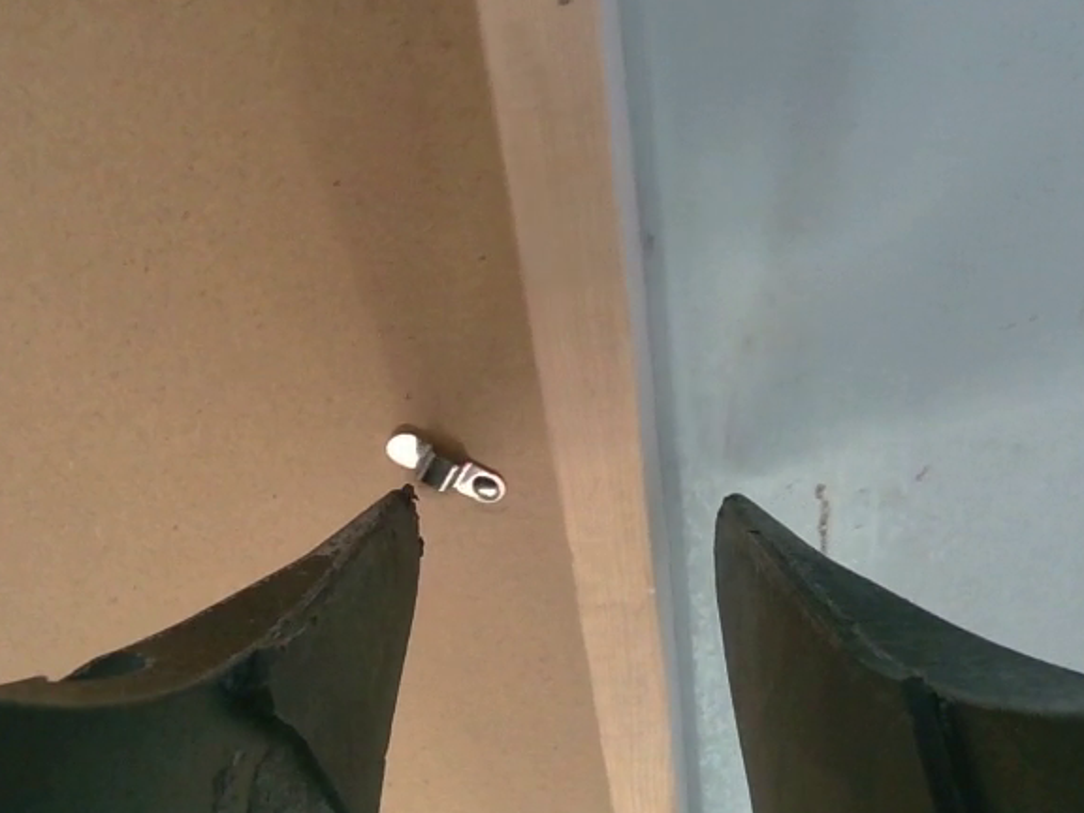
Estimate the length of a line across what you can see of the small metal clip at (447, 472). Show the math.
Real size ≈ 2.6 cm
Opposite edges: (386, 443), (502, 498)
Size in pixels = sqrt((502 - 386)^2 + (498 - 443)^2) = 128 px
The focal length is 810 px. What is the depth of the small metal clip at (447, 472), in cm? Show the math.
Depth = focal length * real size / size in pixels = 810 * 2.6 / 128 = 16.5 cm
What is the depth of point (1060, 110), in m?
0.114
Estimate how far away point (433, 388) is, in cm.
15.8
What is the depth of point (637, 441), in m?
0.155
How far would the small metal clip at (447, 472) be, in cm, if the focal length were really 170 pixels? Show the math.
Depth = focal length * real size / size in pixels = 170 * 2.6 / 128 = 3.5 cm
